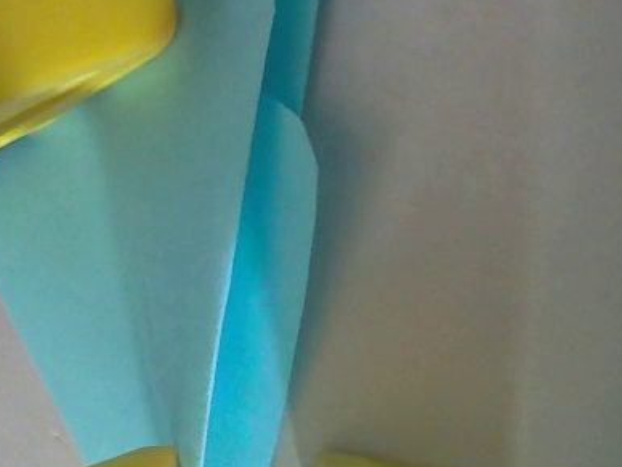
The straight-line distance between the point at 84,291 and the paper plane at 214,268 is 31 mm.
The straight-line distance between the point at 169,332 and the point at 265,233 is 26 mm.
The straight-line distance between the point at 561,7 and the point at 534,76 is 7 mm.
The straight-line distance between the point at 92,100 and the point at 121,170 is 11 mm.
In this image, the depth of the paper plane at 214,268 is roughly 87 mm.
From where the picture was taken, the point at 92,100 is about 91 mm away.
The range from the camera to the point at 265,233 is 82 mm.
